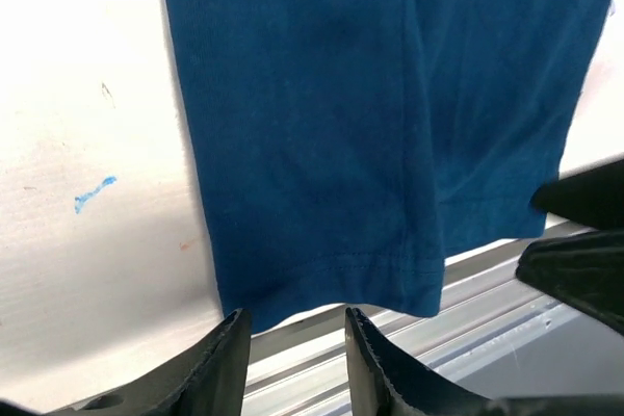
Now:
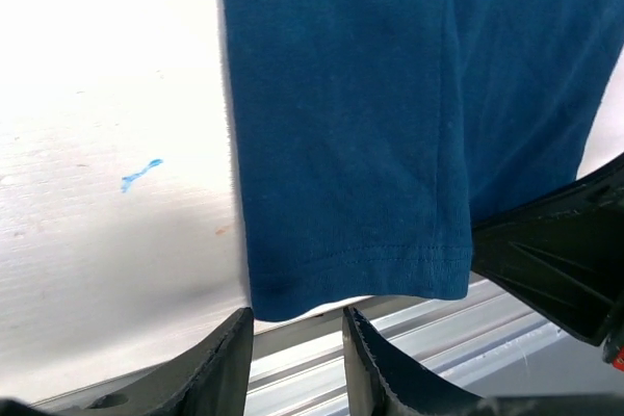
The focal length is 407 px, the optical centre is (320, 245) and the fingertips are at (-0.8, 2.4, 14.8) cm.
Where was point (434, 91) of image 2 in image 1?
[396, 93]
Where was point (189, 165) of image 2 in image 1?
[145, 182]
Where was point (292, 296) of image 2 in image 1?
[265, 307]
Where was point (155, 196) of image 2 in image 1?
[112, 214]
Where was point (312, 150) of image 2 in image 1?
[272, 159]
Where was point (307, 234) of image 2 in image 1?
[274, 245]
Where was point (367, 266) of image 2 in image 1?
[339, 274]
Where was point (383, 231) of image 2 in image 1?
[352, 238]
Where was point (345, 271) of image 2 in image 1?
[316, 280]
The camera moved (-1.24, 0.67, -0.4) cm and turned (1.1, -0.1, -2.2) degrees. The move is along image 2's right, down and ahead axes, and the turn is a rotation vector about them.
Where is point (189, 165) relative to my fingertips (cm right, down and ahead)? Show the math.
In image 1: (145, 182)
Lens distortion: small
Corrected for the turn = (145, 182) rotated by (-1.1, 0.1, 2.2) degrees = (149, 183)
Parallax in x = 149 − 189 = -40 px
Pixels from centre = 149 − 320 = -171 px
Depth = (focal length × move right − pixels from centre × move ahead) ÷ parallax = (407 × (-1.24) − (-171) × (-0.4)) ÷ (-40) = (-504.68 − 68.4) ÷ (-40) = -573.08 ÷ (-40) = 14.3 cm
Right of the camera = (x − centre x) × depth ÷ focal length = (189 − 320) × 14.3 ÷ 407 = -4.6 cm
Down from the camera = (y − centre y) × depth ÷ focal length = (165 − 245) × 14.3 ÷ 407 = -2.8 cm
Offset = (right, down, depth) − fingertips = (-4.6, -2.8, 14.3) − (-0.8, 2.4, 14.8) = (-3.8, -5.2, -0.5) cm
Would the fingertips close on that exact spot? no
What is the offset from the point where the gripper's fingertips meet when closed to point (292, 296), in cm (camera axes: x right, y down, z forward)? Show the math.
In image 1: (265, 307)
Lens distortion: small
Corrected for the turn = (265, 307) rotated by (-1.1, 0.1, 2.2) degrees = (263, 313)
Parallax in x = 263 − 292 = -29 px
Pixels from centre = 263 − 320 = -57 px
Depth = (focal length × move right − pixels from centre × move ahead) ÷ parallax = (407 × (-1.24) − (-57) × (-0.4)) ÷ (-29) = (-504.68 − 22.8) ÷ (-29) = -527.48 ÷ (-29) = 18.2 cm
Right of the camera = (x − centre x) × depth ÷ focal length = (292 − 320) × 18.2 ÷ 407 = -1.3 cm
Down from the camera = (y − centre y) × depth ÷ focal length = (296 − 245) × 18.2 ÷ 407 = 2.3 cm
Offset = (right, down, depth) − fingertips = (-1.3, 2.3, 18.2) − (-0.8, 2.4, 14.8) = (-0.5, -0.1, 3.4) cm
Would the fingertips close on that exact spot? no
